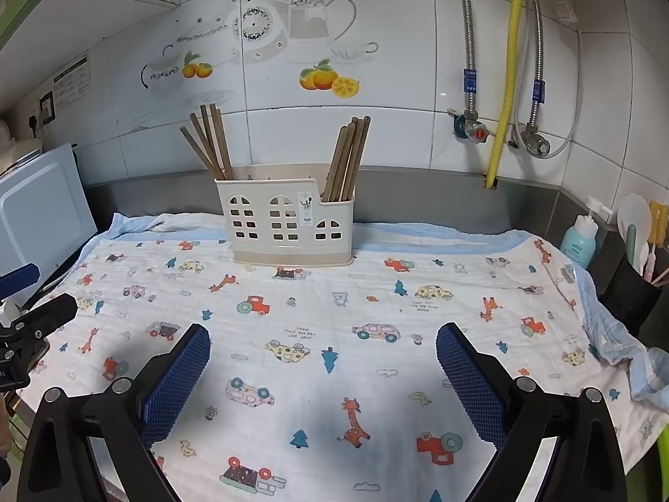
1. Teleop here, how wide is the cream plastic utensil holder @ (276, 219) so I can set the jaws?
18.8 centimetres
2. Camera distance of the cream plastic utensil holder @ (276, 219)?
39.3 centimetres
3. need distance the cream plastic utensil holder @ (276, 219) to the cartoon-print cloth @ (322, 417)
26.3 centimetres
